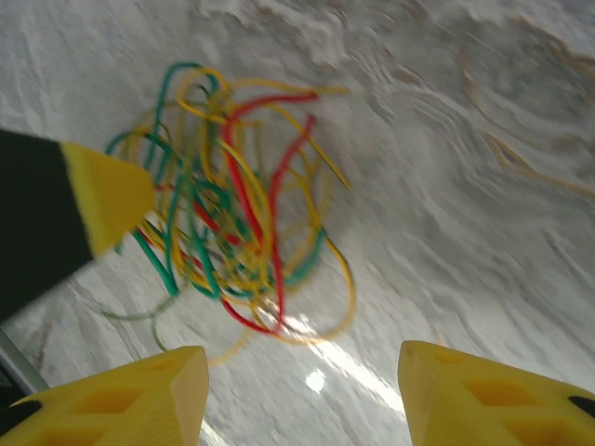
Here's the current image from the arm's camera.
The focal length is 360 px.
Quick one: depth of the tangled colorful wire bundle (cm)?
18.3 cm
